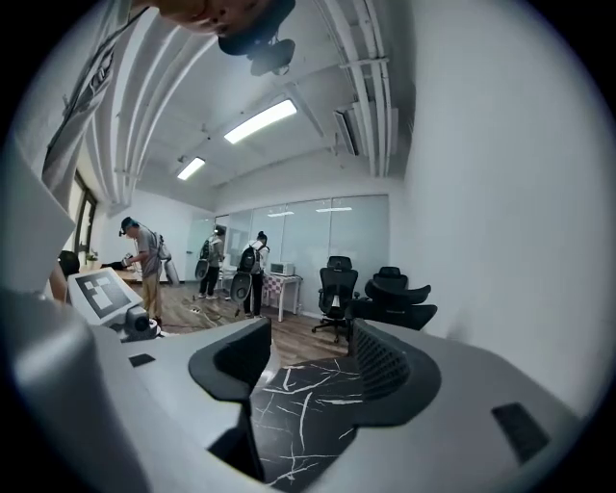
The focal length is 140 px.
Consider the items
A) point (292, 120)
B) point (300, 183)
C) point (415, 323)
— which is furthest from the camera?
point (300, 183)

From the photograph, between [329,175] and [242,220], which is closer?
[329,175]

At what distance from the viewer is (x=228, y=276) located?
365.6 cm

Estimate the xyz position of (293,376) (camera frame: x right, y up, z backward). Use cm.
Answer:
(-6.3, -42.5, -39.5)

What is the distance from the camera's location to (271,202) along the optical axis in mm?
3699

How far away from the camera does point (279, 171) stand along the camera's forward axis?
3722mm

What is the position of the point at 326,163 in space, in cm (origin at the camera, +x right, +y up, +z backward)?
(36.1, 208.9, -315.2)

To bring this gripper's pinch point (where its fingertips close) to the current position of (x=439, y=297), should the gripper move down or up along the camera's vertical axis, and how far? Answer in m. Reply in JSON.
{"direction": "down", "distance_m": 0.296}

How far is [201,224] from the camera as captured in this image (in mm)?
4460

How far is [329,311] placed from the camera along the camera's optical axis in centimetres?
201.0

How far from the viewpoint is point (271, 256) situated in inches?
138.54

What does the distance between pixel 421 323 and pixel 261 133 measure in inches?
152.42

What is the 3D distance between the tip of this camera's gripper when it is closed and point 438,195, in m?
1.412

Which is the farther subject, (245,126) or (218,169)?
(218,169)

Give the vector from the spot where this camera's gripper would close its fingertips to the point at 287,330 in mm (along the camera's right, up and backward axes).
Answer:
(-398, -1284, -2090)

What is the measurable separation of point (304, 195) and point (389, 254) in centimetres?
226.3

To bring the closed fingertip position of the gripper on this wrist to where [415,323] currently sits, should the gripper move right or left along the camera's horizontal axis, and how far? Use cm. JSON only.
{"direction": "right", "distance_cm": 62.2}

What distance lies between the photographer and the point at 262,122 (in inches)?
62.63

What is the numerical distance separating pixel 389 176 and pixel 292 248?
103.08 inches

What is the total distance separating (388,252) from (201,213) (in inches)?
233.22

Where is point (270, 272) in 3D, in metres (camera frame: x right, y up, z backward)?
(-0.896, -0.482, -3.089)

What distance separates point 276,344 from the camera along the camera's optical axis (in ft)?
5.741

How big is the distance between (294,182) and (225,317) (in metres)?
3.384

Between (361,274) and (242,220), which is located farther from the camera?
(242,220)

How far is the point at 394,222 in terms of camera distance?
241.9 cm

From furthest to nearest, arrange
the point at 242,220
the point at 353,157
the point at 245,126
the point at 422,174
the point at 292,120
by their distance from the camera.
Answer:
the point at 242,220 > the point at 353,157 > the point at 292,120 > the point at 245,126 > the point at 422,174

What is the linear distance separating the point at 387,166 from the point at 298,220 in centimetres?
217.5
